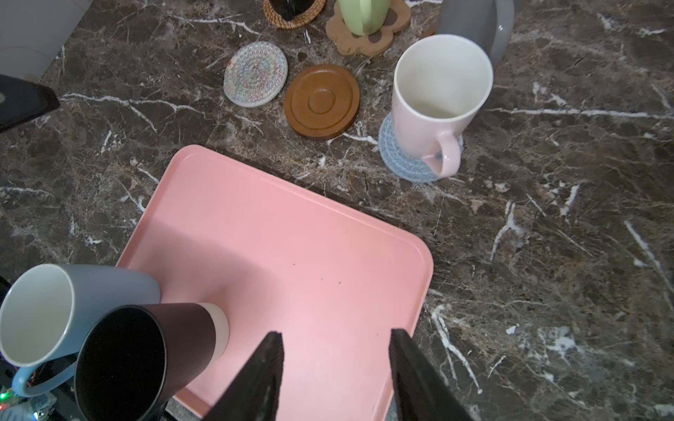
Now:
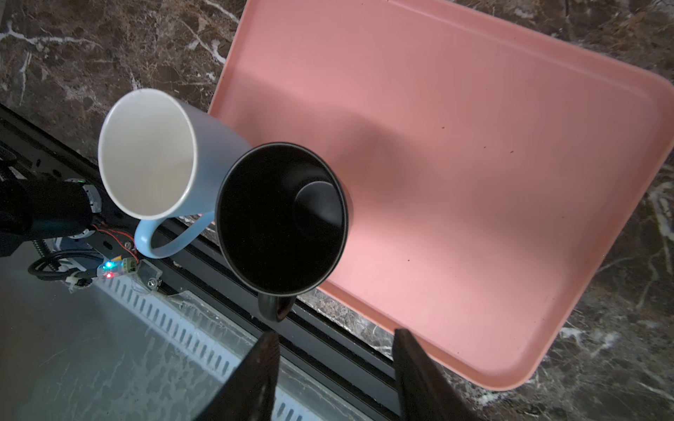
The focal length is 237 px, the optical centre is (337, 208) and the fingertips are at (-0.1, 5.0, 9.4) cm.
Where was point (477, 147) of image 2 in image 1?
[317, 278]
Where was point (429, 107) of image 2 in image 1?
[285, 250]
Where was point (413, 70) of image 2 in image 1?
[275, 224]
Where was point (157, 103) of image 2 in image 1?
[50, 276]
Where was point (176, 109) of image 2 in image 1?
[64, 278]
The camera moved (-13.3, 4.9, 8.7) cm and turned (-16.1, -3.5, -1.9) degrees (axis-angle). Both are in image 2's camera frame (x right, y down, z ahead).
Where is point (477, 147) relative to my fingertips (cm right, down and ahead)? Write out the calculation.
In image 1: (317, 278)
Lens distortion: small
With the camera's turn undone = (317, 278) rotated by (16.1, 3.5, 1.9) degrees = (331, 209)
Disparity in x = 331 - 477 = -146 px
Pixels from centre = 331 - 337 = -6 px
Depth = (focal length · move right - pixels from centre · move ahead) / disparity = (237 · (-13.3) - (-6) · 8.7) / (-146) = (-3152.1 - (-52.2)) / (-146) = -3099.9 / (-146) = 21.2 cm
Right of the camera ≈ 12.6 cm
Down from the camera ≈ -5.2 cm
From the fingertips = (right, down, depth) - fingertips = (12.6, -5.2, 21.2) - (-0.1, 5.0, 9.4) = (12.7, -10.2, 11.8) cm
Would closing now pinch that exact spot? no
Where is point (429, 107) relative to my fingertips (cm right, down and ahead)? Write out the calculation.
In image 1: (285, 250)
Lens distortion: small
With the camera's turn undone = (285, 250) rotated by (16.1, 3.5, 1.9) degrees = (300, 181)
Disparity in x = 300 - 429 = -129 px
Pixels from centre = 300 - 337 = -37 px
Depth = (focal length · move right - pixels from centre · move ahead) / disparity = (237 · (-13.3) - (-37) · 8.7) / (-129) = (-3152.1 - (-321.9)) / (-129) = -2830.2 / (-129) = 21.9 cm
Right of the camera ≈ 8.6 cm
Down from the camera ≈ -8.8 cm
From the fingertips = (right, down, depth) - fingertips = (8.6, -8.8, 21.9) - (-0.1, 5.0, 9.4) = (8.7, -13.8, 12.5) cm
Would closing now pinch that exact spot? no
